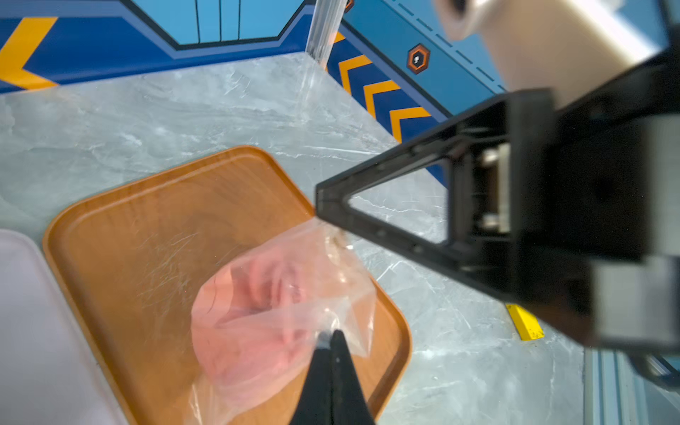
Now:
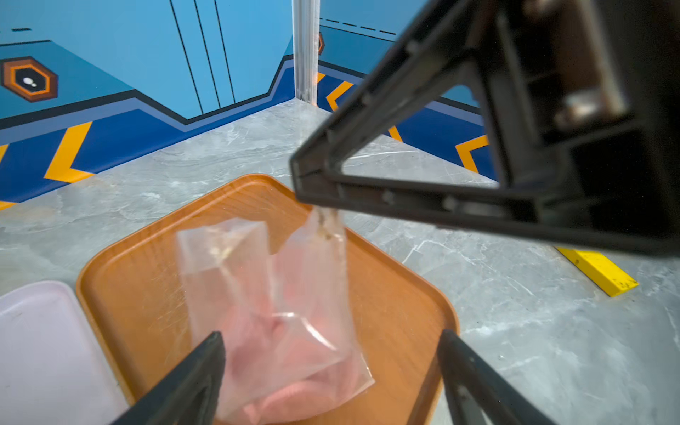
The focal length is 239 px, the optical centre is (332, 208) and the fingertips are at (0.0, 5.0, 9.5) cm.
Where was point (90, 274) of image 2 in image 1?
[59, 230]
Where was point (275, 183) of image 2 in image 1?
[273, 164]
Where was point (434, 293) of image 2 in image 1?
[397, 314]
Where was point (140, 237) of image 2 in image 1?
[118, 195]
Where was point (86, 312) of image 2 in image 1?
[57, 277]
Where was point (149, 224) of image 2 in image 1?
[130, 180]
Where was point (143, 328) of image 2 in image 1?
[122, 303]
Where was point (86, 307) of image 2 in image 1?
[57, 271]
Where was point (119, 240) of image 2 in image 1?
[94, 194]
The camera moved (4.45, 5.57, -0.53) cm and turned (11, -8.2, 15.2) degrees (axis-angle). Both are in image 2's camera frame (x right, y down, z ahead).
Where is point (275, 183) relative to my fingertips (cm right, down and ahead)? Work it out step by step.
Same point in image 1: (273, 164)
Lens distortion: small
Without the rotation = (273, 164) rotated by (-11, 8.2, -15.2) degrees = (305, 222)
Shift in y = 222 - 183 = 39 px
Pixels from centre = 222 - 208 = 14 px
Depth = (focal length · move down - pixels from centre · move ahead) / shift = (239 · 5.57 - 14 · (-0.53)) / 39 = (1331.23 - (-7.42)) / 39 = 1338.65 / 39 = 34.3 cm
Right of the camera ≈ -8.3 cm
Down from the camera ≈ -3.3 cm
Offset = (right, down, depth) - fingertips = (-8.3, -3.3, 34.3) - (0.0, 5.0, 9.5) = (-8.3, -8.3, 24.8) cm
Would closing now pinch that exact spot? no
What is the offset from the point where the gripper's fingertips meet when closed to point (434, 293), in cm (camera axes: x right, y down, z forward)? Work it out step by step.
Same point in image 1: (397, 314)
Lens distortion: small
Without the rotation = (397, 314) rotated by (-11, 8.2, -15.2) degrees = (482, 353)
Shift in y = 353 - 293 = 60 px
Pixels from centre = 353 - 208 = 145 px
Depth = (focal length · move down - pixels from centre · move ahead) / shift = (239 · 5.57 - 145 · (-0.53)) / 60 = (1331.23 - (-76.85)) / 60 = 1408.08 / 60 = 23.5 cm
Right of the camera ≈ 10.0 cm
Down from the camera ≈ 7.8 cm
Offset = (right, down, depth) - fingertips = (10.0, 7.8, 23.5) - (0.0, 5.0, 9.5) = (10.0, 2.8, 14.0) cm
Would closing now pinch that exact spot? no
